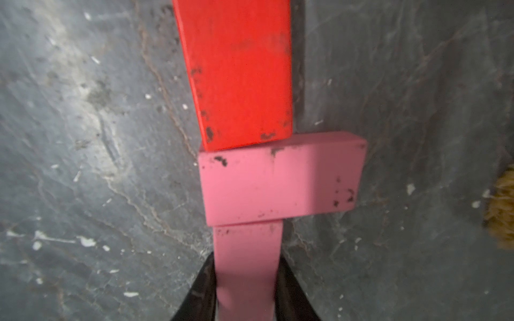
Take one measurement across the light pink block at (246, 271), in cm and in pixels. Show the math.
Real span ≈ 2.6 cm
Edges: (216, 273), (277, 270)
Apparent span = √((277 − 216)² + (273 − 270)²) = 61 px
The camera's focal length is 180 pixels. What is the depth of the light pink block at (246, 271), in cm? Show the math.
Depth = focal length × real span ÷ apparent span = 180 × 2.6 ÷ 61 = 7.7 cm
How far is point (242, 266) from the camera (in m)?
0.074
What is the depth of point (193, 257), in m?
0.094
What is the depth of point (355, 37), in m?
0.067
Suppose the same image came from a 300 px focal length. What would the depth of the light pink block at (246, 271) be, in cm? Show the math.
Depth = focal length × real span ÷ apparent span = 300 × 2.6 ÷ 61 = 12.8 cm
